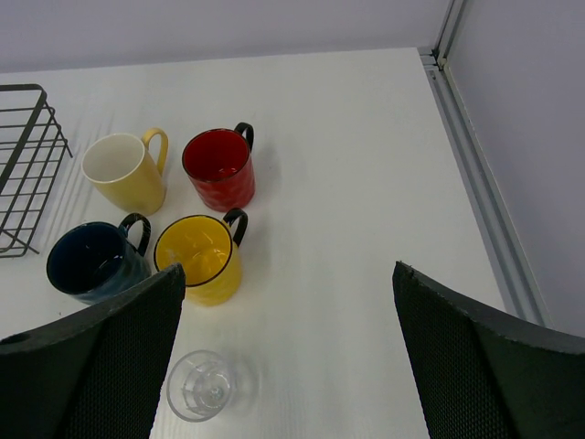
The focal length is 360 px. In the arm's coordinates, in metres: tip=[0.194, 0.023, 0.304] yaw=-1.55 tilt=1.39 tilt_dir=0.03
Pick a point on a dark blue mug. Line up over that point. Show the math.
Dark blue mug: at (94, 262)
Spot straight below the gripper: (302, 370)
Offset right in the picture ≈ -0.257 m
Offset up in the picture ≈ 0.125 m
Picture right, in the arm's axes = (cos(yaw), sin(yaw)) = (cos(-1.55), sin(-1.55)) = (0.021, -1.000)
Picture up, in the arm's axes = (-sin(yaw), cos(yaw)) = (1.000, 0.021)
Move = offset right × picture right + offset up × picture up = -0.257 × (0.021, -1.000) + 0.125 × (1.000, 0.021) = (0.120, 0.260) m
Goal = tip + move = (0.194, 0.023) + (0.120, 0.260) = (0.314, 0.283) m
Distance to move = √(0.120² + 0.260²) = 0.286 m
Already lined up (within 0.02 m)? 0.286 ≥ 0.02, so no
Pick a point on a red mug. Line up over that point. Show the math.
Red mug: at (218, 168)
Spot straight below the gripper: (302, 370)
Offset right in the picture ≈ -0.116 m
Offset up in the picture ≈ 0.274 m
Picture right, in the arm's axes = (cos(yaw), sin(yaw)) = (cos(-1.55), sin(-1.55)) = (0.021, -1.000)
Picture up, in the arm's axes = (-sin(yaw), cos(yaw)) = (1.000, 0.021)
Move = offset right × picture right + offset up × picture up = -0.116 × (0.021, -1.000) + 0.274 × (1.000, 0.021) = (0.272, 0.122) m
Goal = tip + move = (0.194, 0.023) + (0.272, 0.122) = (0.466, 0.145) m
Distance to move = √(0.272² + 0.122²) = 0.298 m
Already lined up (within 0.02 m)? 0.298 ≥ 0.02, so no
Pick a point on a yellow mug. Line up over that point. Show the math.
Yellow mug: at (119, 165)
Spot straight below the gripper: (302, 370)
Offset right in the picture ≈ -0.239 m
Offset up in the picture ≈ 0.252 m
Picture right, in the arm's axes = (cos(yaw), sin(yaw)) = (cos(-1.55), sin(-1.55)) = (0.021, -1.000)
Picture up, in the arm's axes = (-sin(yaw), cos(yaw)) = (1.000, 0.021)
Move = offset right × picture right + offset up × picture up = -0.239 × (0.021, -1.000) + 0.252 × (1.000, 0.021) = (0.247, 0.244) m
Goal = tip + move = (0.194, 0.023) + (0.247, 0.244) = (0.441, 0.267) m
Distance to move = √(0.247² + 0.244²) = 0.347 m
Already lined up (within 0.02 m)? 0.347 ≥ 0.02, so no
